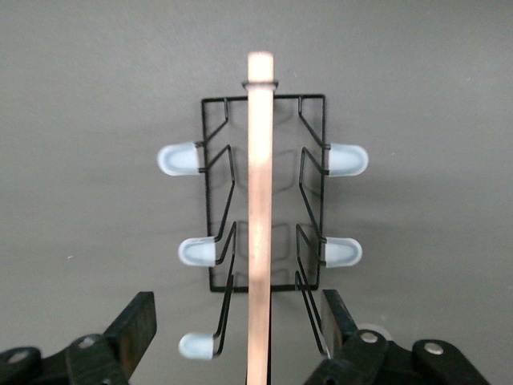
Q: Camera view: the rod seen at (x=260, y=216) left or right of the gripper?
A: Pretty sure it's right.
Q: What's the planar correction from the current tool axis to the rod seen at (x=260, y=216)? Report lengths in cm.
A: The gripper should go 1.1 centimetres right and 4.9 centimetres up.
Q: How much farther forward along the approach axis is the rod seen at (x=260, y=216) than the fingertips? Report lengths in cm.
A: 1.7 centimetres more.
